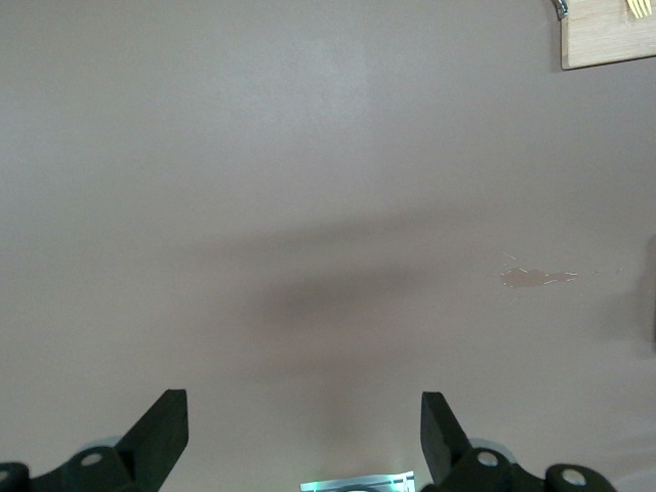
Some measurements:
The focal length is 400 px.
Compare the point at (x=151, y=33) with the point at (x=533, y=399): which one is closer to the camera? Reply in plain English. Of the two, the point at (x=151, y=33) and the point at (x=533, y=399), the one nearest the camera is the point at (x=151, y=33).
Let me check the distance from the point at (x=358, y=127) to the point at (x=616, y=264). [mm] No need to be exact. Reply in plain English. The actual distance between the point at (x=358, y=127) and the point at (x=616, y=264) is close to 430 millimetres.
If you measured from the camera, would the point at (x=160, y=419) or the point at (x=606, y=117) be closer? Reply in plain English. Of the point at (x=160, y=419) and the point at (x=606, y=117), the shallower in depth is the point at (x=160, y=419).
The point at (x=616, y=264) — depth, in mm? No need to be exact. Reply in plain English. The range from the camera to the point at (x=616, y=264) is 580 millimetres.
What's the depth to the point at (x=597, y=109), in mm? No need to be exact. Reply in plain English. From where the picture was taken, the point at (x=597, y=109) is about 521 millimetres away.
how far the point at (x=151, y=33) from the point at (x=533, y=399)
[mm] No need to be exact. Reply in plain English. The vector from the point at (x=151, y=33) to the point at (x=533, y=399) has a length of 765 millimetres.
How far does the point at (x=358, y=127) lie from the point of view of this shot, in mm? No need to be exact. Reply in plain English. The camera sees the point at (x=358, y=127) at a depth of 522 millimetres.
